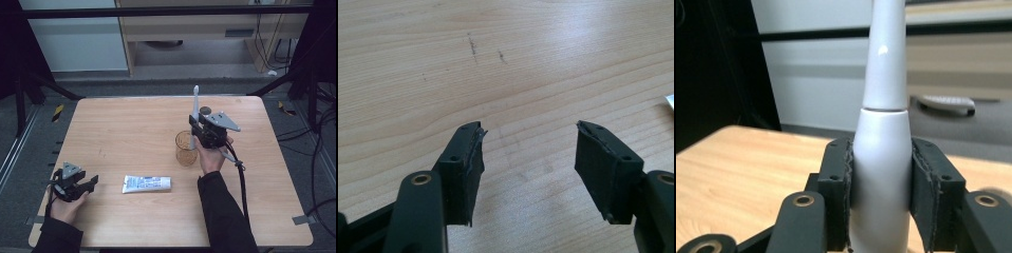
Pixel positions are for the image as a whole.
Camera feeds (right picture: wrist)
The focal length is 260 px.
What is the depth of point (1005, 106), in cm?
178.9
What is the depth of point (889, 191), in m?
0.09
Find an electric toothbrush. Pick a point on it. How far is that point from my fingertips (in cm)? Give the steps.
Where the fingertips would meet: pixel (877, 158), depth: about 11.2 cm
Electric toothbrush: pixel (885, 157), depth: about 8.8 cm
Forward = object depth - fingertip depth = 8.8 - 11.2 = -2.4 cm
Right of the fingertips: about 0.1 cm
Down from the fingertips: about -0.2 cm
Total distance = sqrt(forward^2 + right^2 + down^2) = sqrt((-2.4)^2 + 0.1^2 + (-0.2)^2) = 2.4 cm
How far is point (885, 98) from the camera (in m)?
0.09
